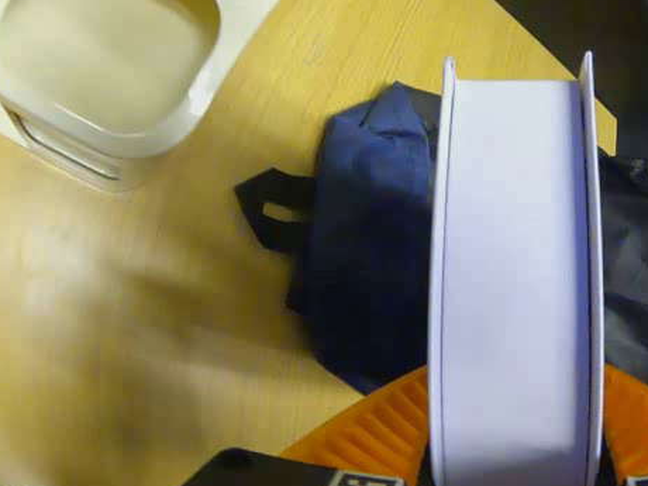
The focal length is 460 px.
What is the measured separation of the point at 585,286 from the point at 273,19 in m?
0.335

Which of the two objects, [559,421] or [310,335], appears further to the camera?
[310,335]

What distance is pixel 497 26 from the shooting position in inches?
17.18

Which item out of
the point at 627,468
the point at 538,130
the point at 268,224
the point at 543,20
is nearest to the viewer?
the point at 627,468

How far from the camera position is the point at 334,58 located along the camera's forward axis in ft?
1.143

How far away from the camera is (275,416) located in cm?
33.9

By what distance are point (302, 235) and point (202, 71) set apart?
0.164 m

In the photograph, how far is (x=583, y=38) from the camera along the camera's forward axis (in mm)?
416

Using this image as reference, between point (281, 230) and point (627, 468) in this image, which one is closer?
point (627, 468)

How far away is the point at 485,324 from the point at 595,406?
0.111 feet

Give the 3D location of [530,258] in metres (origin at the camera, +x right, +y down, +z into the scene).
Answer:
(0.046, 0.005, 0.092)

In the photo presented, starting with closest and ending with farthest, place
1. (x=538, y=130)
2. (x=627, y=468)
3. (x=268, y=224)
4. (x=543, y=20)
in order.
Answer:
(x=627, y=468), (x=538, y=130), (x=268, y=224), (x=543, y=20)

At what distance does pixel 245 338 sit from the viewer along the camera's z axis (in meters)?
0.327

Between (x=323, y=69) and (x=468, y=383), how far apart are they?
0.319 meters

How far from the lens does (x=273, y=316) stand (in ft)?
1.102

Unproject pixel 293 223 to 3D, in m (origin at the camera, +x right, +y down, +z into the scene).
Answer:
(-0.022, -0.015, 0.326)

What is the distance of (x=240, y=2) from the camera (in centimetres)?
18.0

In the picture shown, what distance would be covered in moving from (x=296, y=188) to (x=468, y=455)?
0.262m

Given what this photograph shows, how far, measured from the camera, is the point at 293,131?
13.26 inches

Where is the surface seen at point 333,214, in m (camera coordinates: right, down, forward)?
(0.007, -0.022, 0.320)

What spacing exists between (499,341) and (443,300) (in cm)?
1.7

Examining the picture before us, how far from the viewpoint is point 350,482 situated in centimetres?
7.9

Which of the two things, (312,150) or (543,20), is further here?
(543,20)
